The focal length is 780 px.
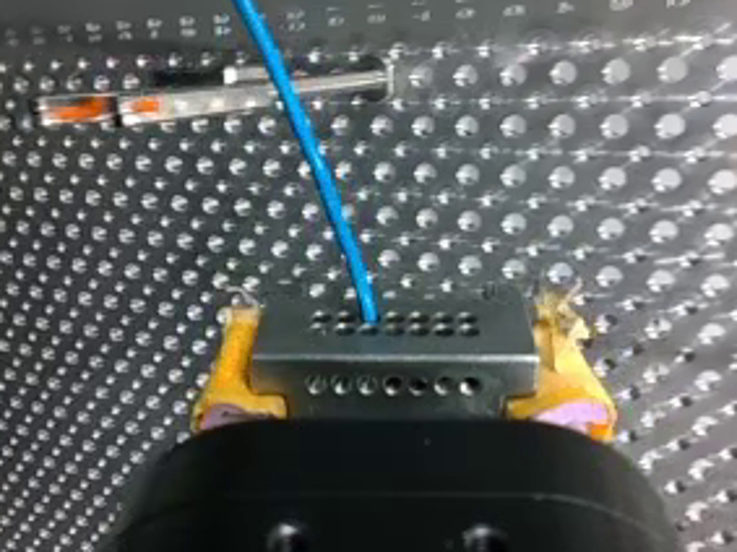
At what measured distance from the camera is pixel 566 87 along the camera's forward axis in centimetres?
30.5

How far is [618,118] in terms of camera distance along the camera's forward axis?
299mm

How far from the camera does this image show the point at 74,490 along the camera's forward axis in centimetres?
52.5

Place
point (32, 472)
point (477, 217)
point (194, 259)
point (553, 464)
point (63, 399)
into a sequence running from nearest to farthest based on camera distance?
point (553, 464)
point (477, 217)
point (194, 259)
point (63, 399)
point (32, 472)

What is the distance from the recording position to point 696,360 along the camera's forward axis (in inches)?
12.25

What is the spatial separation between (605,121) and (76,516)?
1.417ft

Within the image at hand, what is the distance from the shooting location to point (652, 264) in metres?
0.309

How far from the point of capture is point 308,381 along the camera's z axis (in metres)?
0.119

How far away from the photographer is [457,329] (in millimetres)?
123

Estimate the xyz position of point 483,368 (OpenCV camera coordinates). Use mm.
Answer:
(17, 14, 116)

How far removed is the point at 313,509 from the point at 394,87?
281 mm

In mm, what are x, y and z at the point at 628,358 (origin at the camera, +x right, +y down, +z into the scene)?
(109, 34, 323)

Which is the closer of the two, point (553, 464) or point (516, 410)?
point (553, 464)

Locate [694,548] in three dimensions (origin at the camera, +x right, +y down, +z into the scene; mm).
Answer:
(141, 118, 333)

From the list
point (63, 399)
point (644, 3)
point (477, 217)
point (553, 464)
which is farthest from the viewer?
point (63, 399)

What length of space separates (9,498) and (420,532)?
567 mm

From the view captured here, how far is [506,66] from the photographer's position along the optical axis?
31.3 cm

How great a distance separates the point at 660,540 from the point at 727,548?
29.3cm

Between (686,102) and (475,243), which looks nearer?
(686,102)

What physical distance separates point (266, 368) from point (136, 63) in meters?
0.320

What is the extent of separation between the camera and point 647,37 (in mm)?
287

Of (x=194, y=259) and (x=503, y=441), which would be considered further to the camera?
(x=194, y=259)

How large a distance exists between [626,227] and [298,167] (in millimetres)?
154
